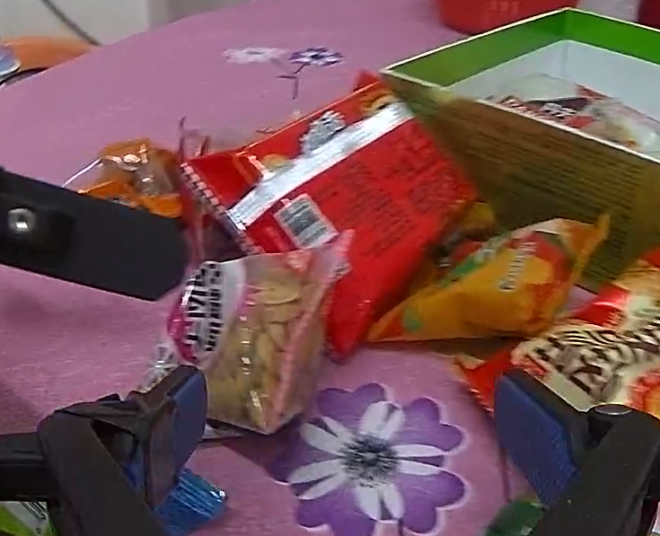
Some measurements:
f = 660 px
**Question:** Measure the straight-line distance from the spot at pixel (378, 46) to the spot at pixel (409, 155). Measure in centimeters.
**Answer:** 33.3

**Question:** what depth is the spot at pixel (344, 262) at
Measure in centimeters.
**Answer:** 24.3

**Question:** The spot at pixel (443, 225) is it farther from camera than the spot at pixel (378, 46)? (yes/no)
**Answer:** no

**Question:** For this photo, is the spot at pixel (409, 155) or the spot at pixel (172, 61) closer to the camera?
**Answer:** spot at pixel (409, 155)

**Question:** Range to the spot at pixel (237, 373) in centimeters?
**Answer:** 19.2

**Question:** What's the length of the vector from the spot at pixel (443, 225) to the spot at pixel (638, 364) in centimeters?
**Answer:** 11.1

